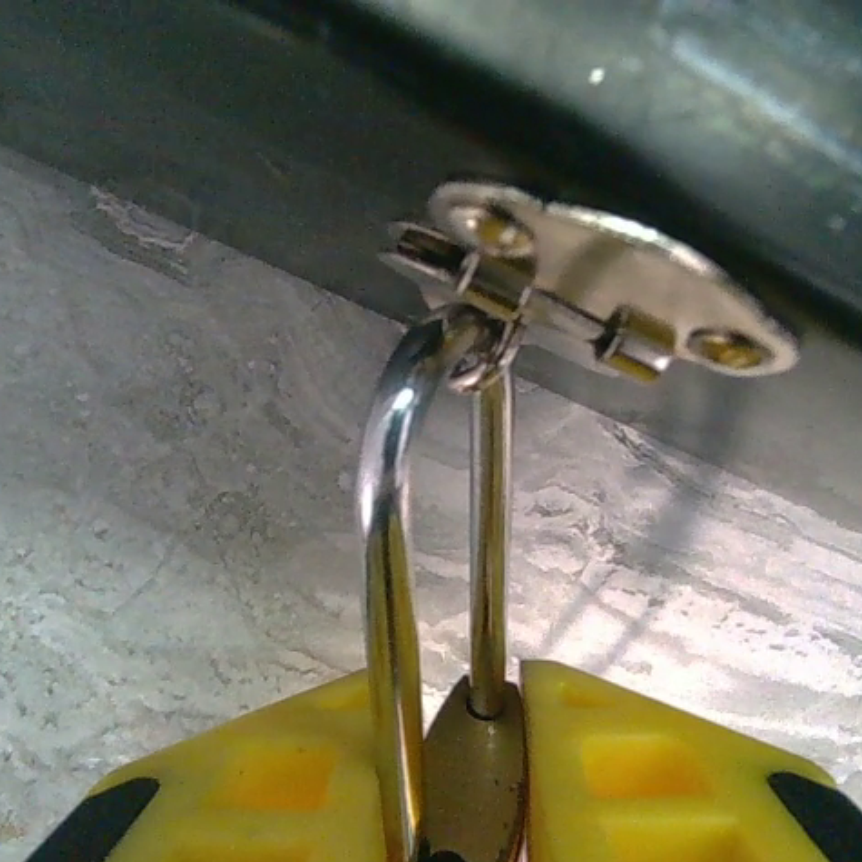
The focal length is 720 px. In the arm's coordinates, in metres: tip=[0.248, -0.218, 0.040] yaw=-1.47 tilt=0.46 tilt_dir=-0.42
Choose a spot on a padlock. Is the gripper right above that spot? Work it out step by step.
Padlock: at (469, 808)
Where the gripper would land: (456, 704)
Error right in the picture ≈ -0.003 m
Error up in the picture ≈ -0.002 m
Picture right, in the arm's axes = (cos(yaw), sin(yaw)) = (cos(-1.47), sin(-1.47)) = (0.101, -0.995)
Picture up, in the arm's axes = (-sin(yaw), cos(yaw)) = (0.995, 0.101)
Move = error right · picture right + error up · picture up = -0.003 · (0.101, -0.995) + (-0.002) · (0.995, 0.101) = (-0.002, 0.003) m
Target = tip + move = (0.248, -0.218) + (-0.002, 0.003) = (0.246, -0.215) m
Length of the move = √((-0.002)² + 0.003²) = 0.004 m
Lined up (within 0.02 m)? 0.004 < 0.02, so yes
